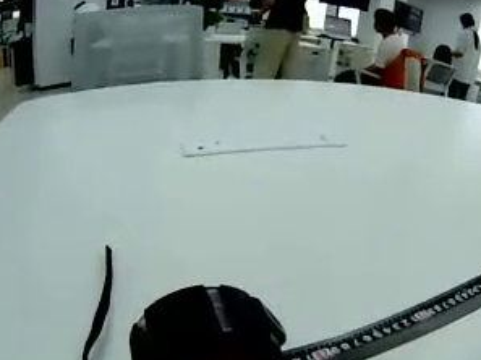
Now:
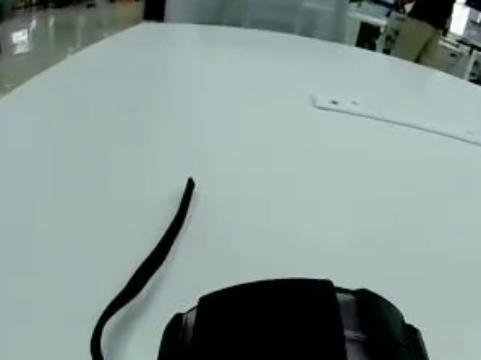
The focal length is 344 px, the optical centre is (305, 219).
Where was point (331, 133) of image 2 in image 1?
[202, 176]
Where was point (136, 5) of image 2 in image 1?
[6, 72]
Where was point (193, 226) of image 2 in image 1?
[121, 277]
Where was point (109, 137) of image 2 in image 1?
[35, 225]
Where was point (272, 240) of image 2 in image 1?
[177, 272]
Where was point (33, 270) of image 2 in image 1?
[22, 340]
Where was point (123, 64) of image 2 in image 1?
[20, 152]
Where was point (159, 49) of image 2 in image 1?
[45, 129]
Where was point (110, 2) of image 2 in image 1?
out of view
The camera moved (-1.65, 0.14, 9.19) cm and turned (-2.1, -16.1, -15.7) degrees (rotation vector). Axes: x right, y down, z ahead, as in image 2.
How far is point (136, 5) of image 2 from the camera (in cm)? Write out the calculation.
Match in image 1: (6, 72)
Lens distortion: too large to triangulate
Depth by eye ≈ 428.2 cm
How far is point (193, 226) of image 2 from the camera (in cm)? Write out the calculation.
Match in image 1: (121, 277)
Lens distortion: too large to triangulate
Depth by eye ≈ 21.2 cm
